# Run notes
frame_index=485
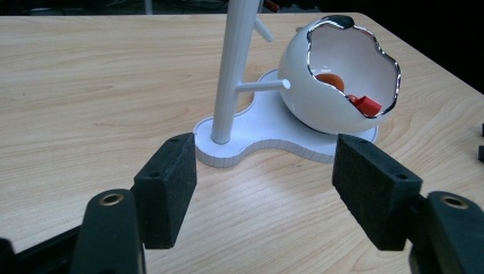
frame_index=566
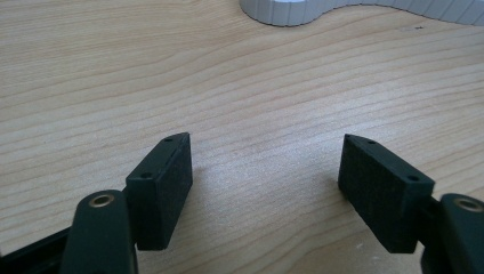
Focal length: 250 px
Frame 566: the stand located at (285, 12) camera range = 15.1 centimeters
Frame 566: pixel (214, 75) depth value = 13.7 centimeters
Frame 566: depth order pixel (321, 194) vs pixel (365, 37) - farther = pixel (365, 37)
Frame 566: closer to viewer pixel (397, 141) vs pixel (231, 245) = pixel (231, 245)
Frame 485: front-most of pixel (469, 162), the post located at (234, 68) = the post located at (234, 68)
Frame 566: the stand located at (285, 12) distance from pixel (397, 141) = 9.7 centimeters
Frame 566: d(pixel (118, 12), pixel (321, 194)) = 17.0 centimeters
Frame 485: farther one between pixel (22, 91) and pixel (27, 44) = pixel (27, 44)
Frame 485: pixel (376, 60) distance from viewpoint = 29.5 centimeters
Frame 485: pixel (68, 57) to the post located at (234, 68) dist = 25.3 centimeters
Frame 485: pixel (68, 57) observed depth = 31.4 centimeters
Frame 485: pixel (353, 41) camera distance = 29.9 centimeters
